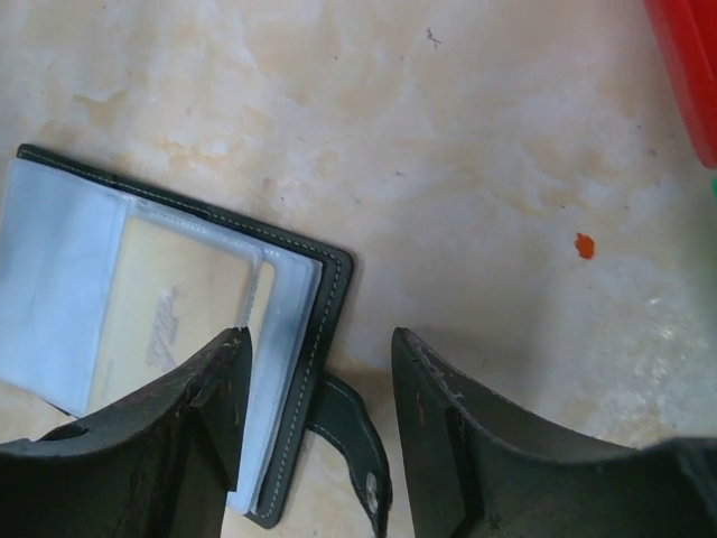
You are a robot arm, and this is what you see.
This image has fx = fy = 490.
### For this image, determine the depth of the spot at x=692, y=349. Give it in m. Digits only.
0.128

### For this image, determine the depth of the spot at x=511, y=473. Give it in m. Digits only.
0.054

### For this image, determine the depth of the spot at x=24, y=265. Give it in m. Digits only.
0.191

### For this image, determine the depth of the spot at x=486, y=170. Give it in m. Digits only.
0.142

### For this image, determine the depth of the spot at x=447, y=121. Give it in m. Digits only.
0.144

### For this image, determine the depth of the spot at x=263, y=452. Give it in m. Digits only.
0.166

